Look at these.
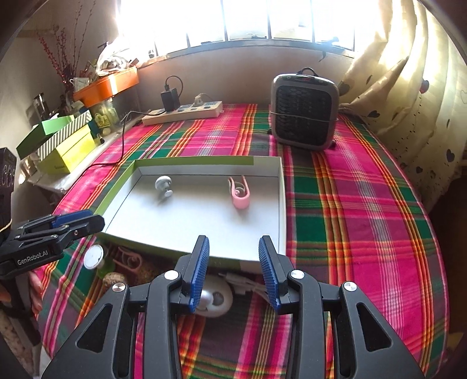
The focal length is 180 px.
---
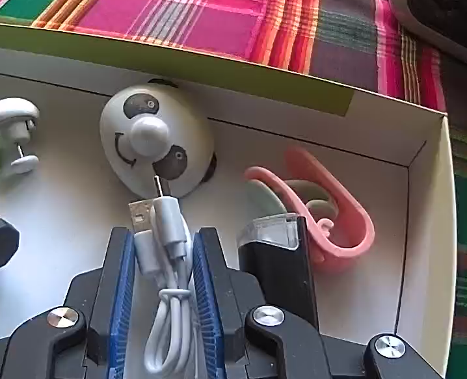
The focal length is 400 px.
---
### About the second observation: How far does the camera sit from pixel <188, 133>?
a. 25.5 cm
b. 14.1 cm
b.

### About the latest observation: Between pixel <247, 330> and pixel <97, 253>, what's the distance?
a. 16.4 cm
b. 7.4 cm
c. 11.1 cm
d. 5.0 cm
b.

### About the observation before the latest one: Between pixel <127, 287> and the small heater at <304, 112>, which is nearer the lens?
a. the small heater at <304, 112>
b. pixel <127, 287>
b.

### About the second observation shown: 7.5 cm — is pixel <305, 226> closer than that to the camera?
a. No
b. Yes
a.

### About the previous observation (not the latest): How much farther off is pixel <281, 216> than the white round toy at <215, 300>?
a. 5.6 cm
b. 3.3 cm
a.

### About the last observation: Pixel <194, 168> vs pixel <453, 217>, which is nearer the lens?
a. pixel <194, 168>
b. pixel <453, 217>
b.

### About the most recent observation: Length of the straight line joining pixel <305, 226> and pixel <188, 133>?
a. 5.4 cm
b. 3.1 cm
a.

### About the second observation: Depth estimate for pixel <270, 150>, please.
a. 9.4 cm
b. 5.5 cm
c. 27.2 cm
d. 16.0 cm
d.

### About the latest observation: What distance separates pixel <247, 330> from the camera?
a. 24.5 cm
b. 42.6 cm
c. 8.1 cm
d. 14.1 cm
c.

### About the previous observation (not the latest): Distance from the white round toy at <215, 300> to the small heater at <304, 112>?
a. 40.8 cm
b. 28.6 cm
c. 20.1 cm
b.

